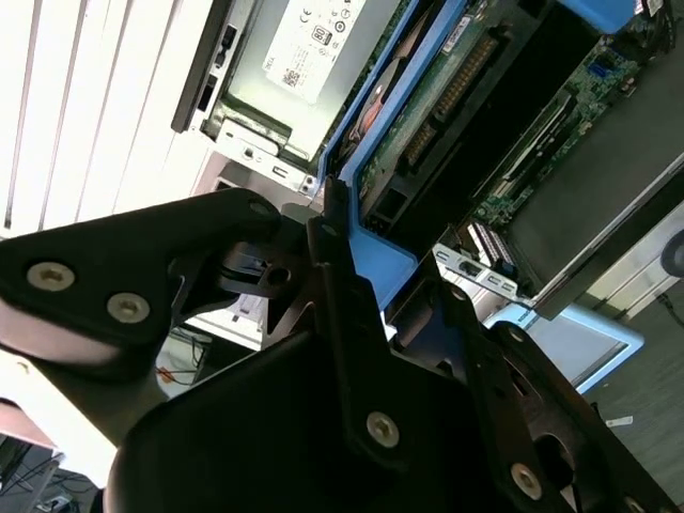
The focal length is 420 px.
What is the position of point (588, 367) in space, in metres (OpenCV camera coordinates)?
(0.370, 0.169, 0.626)

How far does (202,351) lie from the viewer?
4.732 ft

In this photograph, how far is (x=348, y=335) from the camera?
0.08 m

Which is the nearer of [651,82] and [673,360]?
[651,82]

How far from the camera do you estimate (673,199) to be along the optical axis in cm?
31.9

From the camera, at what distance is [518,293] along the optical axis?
382mm

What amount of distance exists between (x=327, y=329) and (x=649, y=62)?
1.596ft

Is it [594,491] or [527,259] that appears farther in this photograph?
[527,259]

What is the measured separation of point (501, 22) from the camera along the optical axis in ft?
0.35

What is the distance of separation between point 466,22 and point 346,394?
0.347 feet

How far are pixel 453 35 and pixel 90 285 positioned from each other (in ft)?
0.38

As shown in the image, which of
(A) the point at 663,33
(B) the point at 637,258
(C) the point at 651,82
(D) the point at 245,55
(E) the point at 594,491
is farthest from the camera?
(B) the point at 637,258

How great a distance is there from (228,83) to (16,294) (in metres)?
0.27

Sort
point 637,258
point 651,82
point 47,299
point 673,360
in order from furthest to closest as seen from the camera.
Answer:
1. point 673,360
2. point 637,258
3. point 651,82
4. point 47,299

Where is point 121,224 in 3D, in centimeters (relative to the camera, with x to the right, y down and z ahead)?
(-4.2, -0.6, 8.1)

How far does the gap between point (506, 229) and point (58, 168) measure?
1.775ft

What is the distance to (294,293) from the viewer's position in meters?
0.11

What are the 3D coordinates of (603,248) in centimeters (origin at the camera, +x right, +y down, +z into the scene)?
(21.7, -0.4, 34.6)

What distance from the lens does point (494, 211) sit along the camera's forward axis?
0.50 metres

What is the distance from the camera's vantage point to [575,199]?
0.42 meters

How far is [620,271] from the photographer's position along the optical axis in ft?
1.84

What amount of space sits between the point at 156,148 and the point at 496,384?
1.605 ft

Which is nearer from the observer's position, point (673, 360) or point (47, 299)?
point (47, 299)
